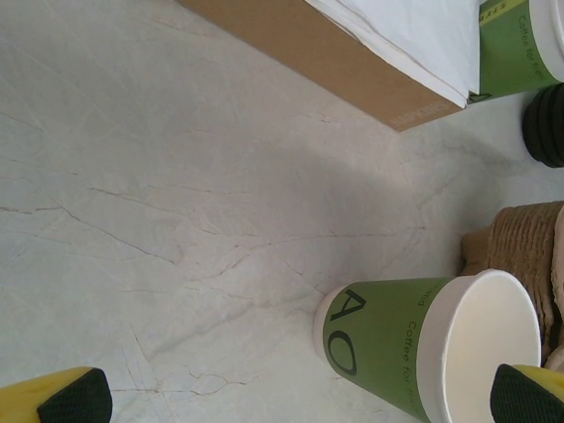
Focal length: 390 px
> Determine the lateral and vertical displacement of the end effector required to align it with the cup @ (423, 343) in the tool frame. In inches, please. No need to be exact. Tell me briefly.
Go 2 in to the right and 2 in down.
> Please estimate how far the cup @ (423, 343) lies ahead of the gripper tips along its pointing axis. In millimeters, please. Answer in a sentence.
To be level with the cup @ (423, 343), the gripper must still advance 67 mm.
